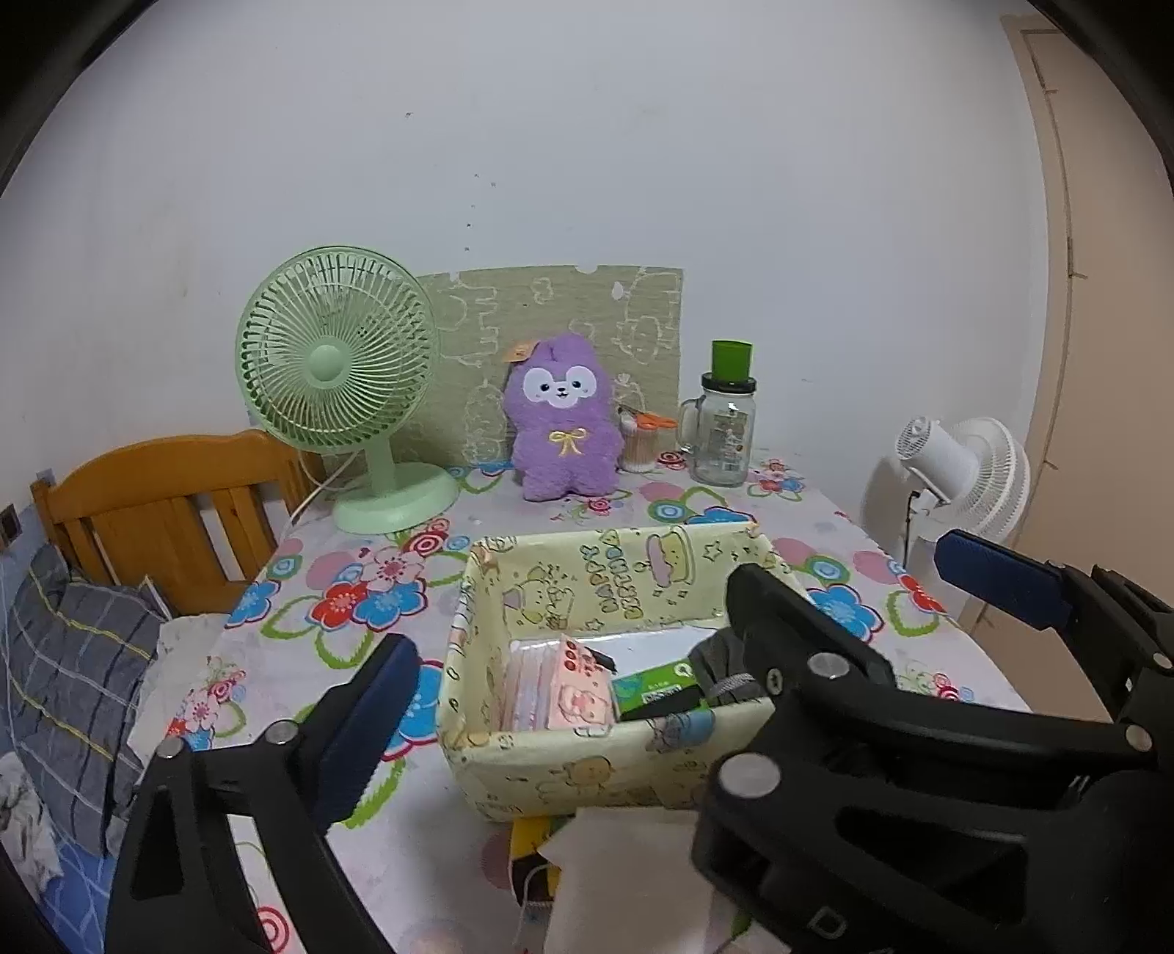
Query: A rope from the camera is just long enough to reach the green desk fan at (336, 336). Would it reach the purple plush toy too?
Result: no
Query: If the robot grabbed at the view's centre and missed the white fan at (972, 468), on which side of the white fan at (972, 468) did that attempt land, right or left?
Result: left
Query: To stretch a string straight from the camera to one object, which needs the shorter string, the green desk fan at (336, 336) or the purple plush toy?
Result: the green desk fan
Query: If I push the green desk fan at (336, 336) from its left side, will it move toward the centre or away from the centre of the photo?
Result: toward the centre
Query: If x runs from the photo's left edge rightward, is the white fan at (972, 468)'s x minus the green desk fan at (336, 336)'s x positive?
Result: yes
